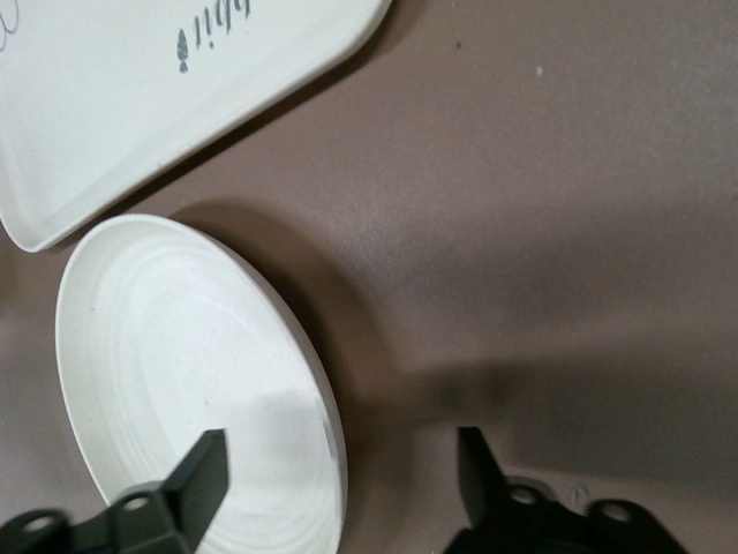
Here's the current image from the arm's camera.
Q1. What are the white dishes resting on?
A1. A brownish flat surface

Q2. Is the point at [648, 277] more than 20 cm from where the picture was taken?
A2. no

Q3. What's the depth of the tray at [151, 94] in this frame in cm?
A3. 20.8

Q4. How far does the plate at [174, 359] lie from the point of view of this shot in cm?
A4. 23.1

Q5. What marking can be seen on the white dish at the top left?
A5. It has dark grey lettering and a small leaf- or tree-like mark printed on it.

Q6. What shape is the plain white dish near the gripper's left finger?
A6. Round

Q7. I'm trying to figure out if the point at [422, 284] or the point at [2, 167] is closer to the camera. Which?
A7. point at [422, 284]

